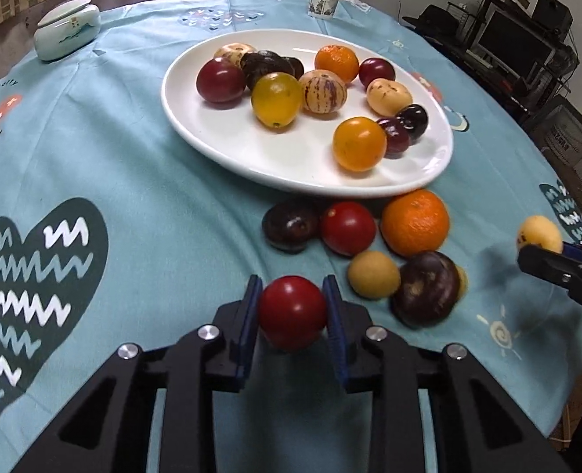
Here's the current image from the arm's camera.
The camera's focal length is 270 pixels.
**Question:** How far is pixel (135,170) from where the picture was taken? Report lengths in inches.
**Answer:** 6.4 in.

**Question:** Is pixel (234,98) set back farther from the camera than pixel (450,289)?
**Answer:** Yes.

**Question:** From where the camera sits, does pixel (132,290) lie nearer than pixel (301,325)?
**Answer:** No.

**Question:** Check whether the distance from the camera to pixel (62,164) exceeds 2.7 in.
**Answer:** Yes.

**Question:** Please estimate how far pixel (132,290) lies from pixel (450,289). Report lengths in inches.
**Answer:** 6.5 in.

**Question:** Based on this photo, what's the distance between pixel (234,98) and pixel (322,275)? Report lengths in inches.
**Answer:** 6.0 in.

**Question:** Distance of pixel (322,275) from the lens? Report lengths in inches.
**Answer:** 5.8 in.

